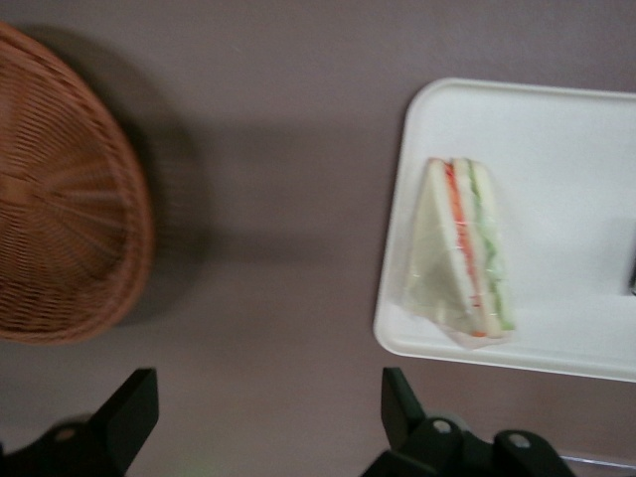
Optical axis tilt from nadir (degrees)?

21°

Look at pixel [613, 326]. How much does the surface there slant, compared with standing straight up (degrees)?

90°

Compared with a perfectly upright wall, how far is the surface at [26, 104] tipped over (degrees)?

86°

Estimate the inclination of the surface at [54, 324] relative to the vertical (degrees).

39°

